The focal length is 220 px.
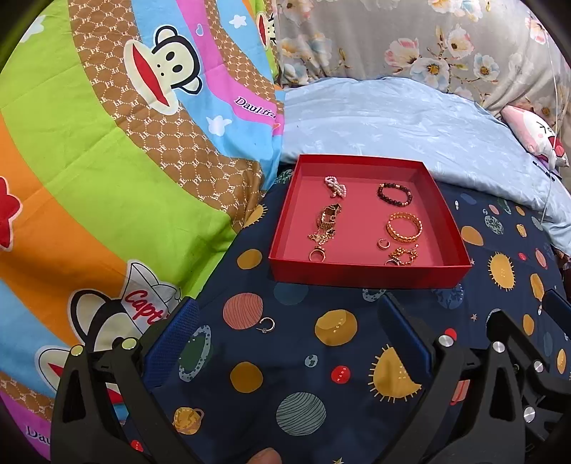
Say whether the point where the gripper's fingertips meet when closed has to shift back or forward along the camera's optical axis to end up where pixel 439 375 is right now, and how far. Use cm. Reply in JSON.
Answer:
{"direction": "back", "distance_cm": 8.5}

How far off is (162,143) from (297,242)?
256mm

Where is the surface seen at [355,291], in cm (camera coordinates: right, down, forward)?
(8.3, 7.1, 24.6)

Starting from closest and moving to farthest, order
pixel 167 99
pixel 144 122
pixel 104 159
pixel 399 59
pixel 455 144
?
pixel 104 159, pixel 144 122, pixel 167 99, pixel 455 144, pixel 399 59

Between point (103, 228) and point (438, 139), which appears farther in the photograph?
point (438, 139)

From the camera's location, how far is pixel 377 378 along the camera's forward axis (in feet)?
0.564

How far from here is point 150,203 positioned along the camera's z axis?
0.761 feet

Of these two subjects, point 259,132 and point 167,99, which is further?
point 259,132

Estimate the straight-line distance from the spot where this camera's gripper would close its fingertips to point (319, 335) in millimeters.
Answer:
119

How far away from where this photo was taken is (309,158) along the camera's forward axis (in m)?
0.393

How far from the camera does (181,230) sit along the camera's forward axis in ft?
0.833

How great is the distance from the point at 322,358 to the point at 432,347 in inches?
6.36

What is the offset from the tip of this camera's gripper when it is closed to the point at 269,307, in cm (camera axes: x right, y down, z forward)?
(-1.9, 5.3, 11.3)

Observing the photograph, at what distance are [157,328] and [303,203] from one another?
31.4 cm

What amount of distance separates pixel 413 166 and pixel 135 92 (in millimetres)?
508

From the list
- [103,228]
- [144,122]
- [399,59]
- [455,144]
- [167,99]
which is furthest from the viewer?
[399,59]

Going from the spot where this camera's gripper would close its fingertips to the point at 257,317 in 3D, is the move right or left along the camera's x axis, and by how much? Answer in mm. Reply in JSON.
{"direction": "left", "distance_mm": 32}

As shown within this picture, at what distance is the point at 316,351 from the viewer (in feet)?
0.664

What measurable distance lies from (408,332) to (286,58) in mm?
1218

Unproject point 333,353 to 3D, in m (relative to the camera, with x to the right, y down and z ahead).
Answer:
(0.049, 0.126, 0.198)

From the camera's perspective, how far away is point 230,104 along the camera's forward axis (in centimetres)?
45.5

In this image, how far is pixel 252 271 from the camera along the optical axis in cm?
28.2

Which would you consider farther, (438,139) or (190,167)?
(438,139)

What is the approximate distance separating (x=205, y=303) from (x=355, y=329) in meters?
0.184

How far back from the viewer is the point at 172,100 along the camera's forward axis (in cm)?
30.8

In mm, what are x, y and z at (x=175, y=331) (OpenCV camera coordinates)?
(-49, 44, 82)

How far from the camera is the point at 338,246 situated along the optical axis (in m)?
0.296
